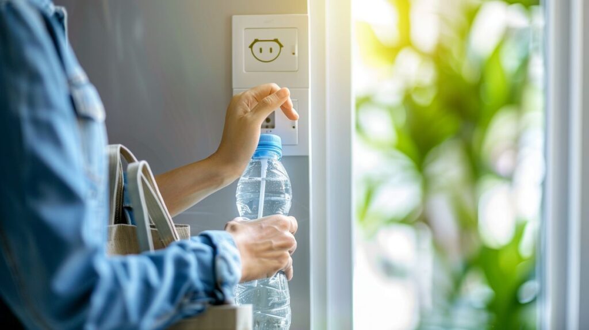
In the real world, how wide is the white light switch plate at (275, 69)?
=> 8.9 cm.
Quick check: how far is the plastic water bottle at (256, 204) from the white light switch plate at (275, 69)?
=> 16.7 cm.
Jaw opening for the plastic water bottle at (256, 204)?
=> 5.3 cm.
